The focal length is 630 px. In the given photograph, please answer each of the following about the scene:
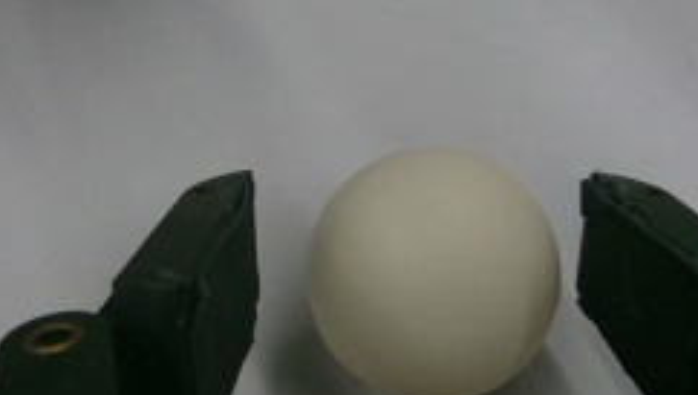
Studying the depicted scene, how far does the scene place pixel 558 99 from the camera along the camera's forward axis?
0.467ft

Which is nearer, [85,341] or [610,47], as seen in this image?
[85,341]

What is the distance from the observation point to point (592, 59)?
148 millimetres

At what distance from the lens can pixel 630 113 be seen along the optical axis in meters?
0.140

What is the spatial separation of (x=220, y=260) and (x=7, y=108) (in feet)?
0.313

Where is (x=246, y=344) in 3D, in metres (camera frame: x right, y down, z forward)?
(-0.014, 0.020, 0.087)

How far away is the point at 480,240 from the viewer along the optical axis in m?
0.085

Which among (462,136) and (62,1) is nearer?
(462,136)

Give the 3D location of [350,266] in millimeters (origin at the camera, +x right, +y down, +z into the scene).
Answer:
(0, 10, 90)

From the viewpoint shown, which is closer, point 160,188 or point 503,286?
point 503,286

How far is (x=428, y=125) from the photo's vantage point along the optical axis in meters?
0.139

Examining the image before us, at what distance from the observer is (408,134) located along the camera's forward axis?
13.8cm

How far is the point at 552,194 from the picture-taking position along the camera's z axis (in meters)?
0.130

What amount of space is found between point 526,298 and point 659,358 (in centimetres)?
1.9

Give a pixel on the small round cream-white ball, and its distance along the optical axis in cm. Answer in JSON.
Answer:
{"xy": [434, 275], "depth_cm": 8.5}

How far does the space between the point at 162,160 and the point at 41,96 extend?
35mm

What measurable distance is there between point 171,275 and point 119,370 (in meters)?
0.012

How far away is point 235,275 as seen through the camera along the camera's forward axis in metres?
0.082
